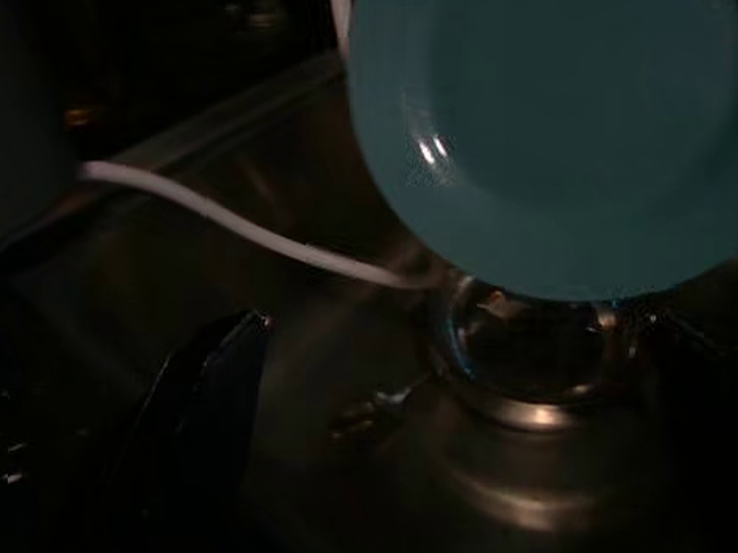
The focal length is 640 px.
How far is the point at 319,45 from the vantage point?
479mm

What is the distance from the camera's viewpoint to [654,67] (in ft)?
0.77

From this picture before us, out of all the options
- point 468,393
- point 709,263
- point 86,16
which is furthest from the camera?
point 468,393

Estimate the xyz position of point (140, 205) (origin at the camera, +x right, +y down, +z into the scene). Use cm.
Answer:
(-13.7, -4.3, 38.5)

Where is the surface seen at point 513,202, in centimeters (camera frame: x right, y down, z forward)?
(6.6, -3.4, 28.4)

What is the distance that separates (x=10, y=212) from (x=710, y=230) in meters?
0.31

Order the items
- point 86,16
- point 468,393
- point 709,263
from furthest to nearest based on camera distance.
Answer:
point 468,393
point 86,16
point 709,263

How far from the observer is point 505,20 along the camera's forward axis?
25.9 centimetres

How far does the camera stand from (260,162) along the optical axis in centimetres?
44.2

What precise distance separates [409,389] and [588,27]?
0.32 meters

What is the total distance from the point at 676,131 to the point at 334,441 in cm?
32.3

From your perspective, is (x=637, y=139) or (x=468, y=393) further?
(x=468, y=393)

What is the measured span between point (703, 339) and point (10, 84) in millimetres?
304

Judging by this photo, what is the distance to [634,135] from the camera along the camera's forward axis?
251 mm

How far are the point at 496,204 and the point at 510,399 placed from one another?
8.26 inches

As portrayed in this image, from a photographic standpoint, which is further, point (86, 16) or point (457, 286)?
point (457, 286)

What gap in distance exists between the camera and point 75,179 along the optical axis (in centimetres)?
34.1

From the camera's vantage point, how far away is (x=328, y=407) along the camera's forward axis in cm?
49.0

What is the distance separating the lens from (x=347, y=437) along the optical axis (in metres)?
0.47

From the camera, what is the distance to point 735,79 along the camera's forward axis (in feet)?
0.74

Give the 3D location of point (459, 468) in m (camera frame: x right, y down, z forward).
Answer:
(0.062, 0.133, 0.435)

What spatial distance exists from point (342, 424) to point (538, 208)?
0.858ft

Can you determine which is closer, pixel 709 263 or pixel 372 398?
pixel 709 263
